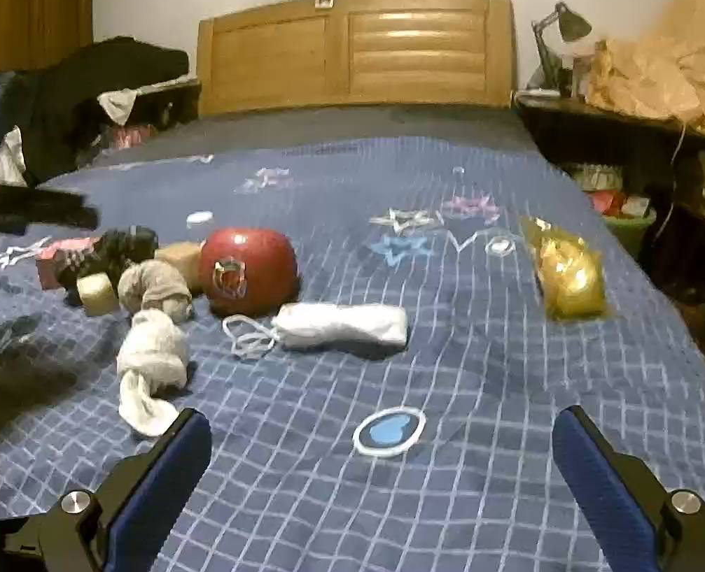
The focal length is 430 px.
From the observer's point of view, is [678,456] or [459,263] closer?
[678,456]

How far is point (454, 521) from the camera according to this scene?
0.486 ft

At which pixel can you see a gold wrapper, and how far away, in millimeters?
[568, 270], 279 millimeters

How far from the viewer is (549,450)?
0.171 metres

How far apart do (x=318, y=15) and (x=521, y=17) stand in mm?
925

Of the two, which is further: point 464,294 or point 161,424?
point 464,294

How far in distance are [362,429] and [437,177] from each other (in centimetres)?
54.1

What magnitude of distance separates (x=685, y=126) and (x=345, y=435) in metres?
1.331

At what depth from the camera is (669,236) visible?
39.60 inches

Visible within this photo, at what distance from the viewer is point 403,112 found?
153.7 cm

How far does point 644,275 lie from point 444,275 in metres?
0.222

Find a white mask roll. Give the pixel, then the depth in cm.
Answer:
(341,326), 26.9 cm

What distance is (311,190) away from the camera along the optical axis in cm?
64.7

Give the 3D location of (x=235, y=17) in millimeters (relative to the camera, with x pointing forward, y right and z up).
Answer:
(1806, -611, 1345)

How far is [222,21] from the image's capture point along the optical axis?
71.89 inches

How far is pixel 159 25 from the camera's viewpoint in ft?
6.265

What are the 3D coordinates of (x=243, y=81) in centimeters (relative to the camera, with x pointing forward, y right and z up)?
(190.9, -54.9, 100.6)

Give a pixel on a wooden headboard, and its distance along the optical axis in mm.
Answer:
(355,50), 1735 mm

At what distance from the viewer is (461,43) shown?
161.2 centimetres

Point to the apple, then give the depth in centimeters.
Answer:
[248, 270], 31.2 centimeters

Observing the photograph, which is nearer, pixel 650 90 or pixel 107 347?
pixel 107 347
